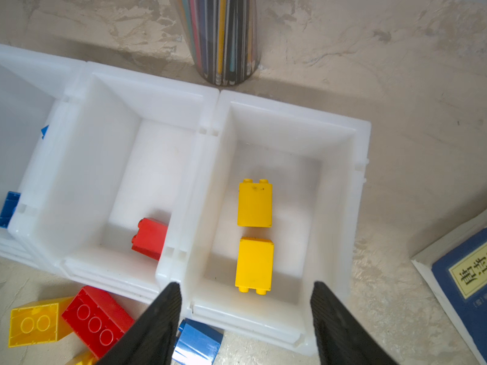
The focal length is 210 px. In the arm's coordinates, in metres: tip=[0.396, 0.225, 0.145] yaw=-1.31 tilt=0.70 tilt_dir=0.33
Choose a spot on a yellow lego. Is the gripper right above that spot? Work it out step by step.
Yellow lego: at (256, 248)
Spot straight below the gripper: (250, 265)
Gap right in the picture ≈ 0.006 m
Gap up in the picture ≈ 0.014 m
Picture right, in the arm's axes = (cos(yaw), sin(yaw)) = (cos(-1.31), sin(-1.31)) = (0.258, -0.966)
Picture up, in the arm's axes = (-sin(yaw), cos(yaw)) = (0.966, 0.258)
Move = gap right × picture right + gap up × picture up = 0.006 × (0.258, -0.966) + 0.014 × (0.966, 0.258) = (0.015, -0.002) m
New position = tip + move = (0.396, 0.225) + (0.015, -0.002) = (0.411, 0.223) m
Distance to move = √(0.015² + (-0.002)²) = 0.015 m
Lined up (within 0.02 m)? 0.015 < 0.02, so yes
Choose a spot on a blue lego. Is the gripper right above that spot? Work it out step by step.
Blue lego: at (197, 345)
Spot straight below the gripper: (250, 265)
Gap right in the picture ≈ -0.051 m
Gap up in the picture ≈ -0.070 m
Picture right, in the arm's axes = (cos(yaw), sin(yaw)) = (cos(-1.31), sin(-1.31)) = (0.258, -0.966)
Picture up, in the arm's axes = (-sin(yaw), cos(yaw)) = (0.966, 0.258)
Move = gap right × picture right + gap up × picture up = -0.051 × (0.258, -0.966) + (-0.070) × (0.966, 0.258) = (-0.081, 0.031) m
New position = tip + move = (0.396, 0.225) + (-0.081, 0.031) = (0.315, 0.256) m
Distance to move = √((-0.081)² + 0.031²) = 0.087 m
Lined up (within 0.02 m)? 0.087 ≥ 0.02, so no
